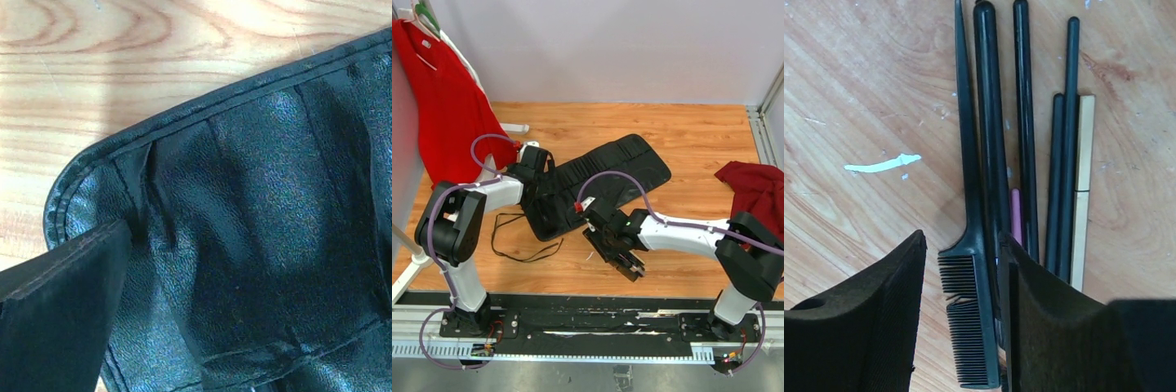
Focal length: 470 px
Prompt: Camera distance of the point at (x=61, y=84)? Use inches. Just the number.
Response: 6.0

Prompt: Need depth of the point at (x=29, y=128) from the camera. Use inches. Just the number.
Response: 6.2

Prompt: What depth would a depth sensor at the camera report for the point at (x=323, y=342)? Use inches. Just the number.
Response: 5.7

